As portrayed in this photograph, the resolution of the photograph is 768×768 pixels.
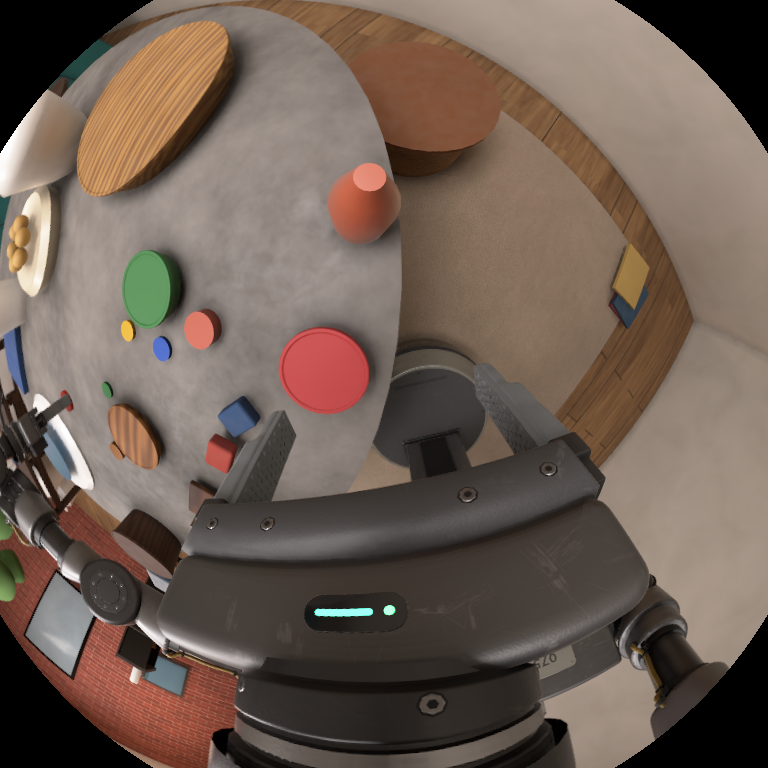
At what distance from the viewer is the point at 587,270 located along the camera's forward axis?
96.0cm

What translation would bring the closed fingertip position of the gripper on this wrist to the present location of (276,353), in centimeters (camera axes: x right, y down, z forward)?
(-15.5, -5.6, 22.1)

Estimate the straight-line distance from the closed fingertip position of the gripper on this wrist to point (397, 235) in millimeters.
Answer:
261

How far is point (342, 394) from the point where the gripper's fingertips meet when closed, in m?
0.22

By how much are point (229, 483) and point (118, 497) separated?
1.05 meters

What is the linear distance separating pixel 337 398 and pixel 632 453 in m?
2.17

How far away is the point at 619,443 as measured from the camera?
4.847 ft

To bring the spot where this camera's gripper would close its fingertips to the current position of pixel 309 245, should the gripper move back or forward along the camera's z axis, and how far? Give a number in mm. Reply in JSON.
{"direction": "forward", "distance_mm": 159}

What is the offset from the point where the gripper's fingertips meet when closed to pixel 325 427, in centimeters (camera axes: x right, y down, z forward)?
(-9.3, 6.0, 27.6)

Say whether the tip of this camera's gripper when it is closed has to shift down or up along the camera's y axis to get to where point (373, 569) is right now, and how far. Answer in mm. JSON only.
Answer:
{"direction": "down", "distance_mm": 25}

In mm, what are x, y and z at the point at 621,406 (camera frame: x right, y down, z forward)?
(1614, 153, 1331)

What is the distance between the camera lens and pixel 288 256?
0.32 meters

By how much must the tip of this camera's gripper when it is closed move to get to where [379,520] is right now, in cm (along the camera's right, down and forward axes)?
(0.2, 1.9, -9.7)

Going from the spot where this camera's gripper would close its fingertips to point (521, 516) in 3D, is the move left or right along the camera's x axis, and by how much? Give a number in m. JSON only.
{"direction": "right", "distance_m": 0.031}

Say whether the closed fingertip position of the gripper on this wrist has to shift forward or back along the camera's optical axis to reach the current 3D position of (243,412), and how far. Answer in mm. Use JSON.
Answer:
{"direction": "forward", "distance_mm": 228}

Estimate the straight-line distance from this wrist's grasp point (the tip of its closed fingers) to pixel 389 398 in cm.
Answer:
80.7

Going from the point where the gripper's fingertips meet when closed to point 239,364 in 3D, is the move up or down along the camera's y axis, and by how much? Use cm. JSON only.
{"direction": "up", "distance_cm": 4.1}

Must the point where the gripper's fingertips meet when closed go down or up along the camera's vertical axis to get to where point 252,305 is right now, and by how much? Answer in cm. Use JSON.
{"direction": "up", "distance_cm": 12.2}

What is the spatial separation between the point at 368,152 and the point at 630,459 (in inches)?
89.58

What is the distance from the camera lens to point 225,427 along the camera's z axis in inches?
16.81
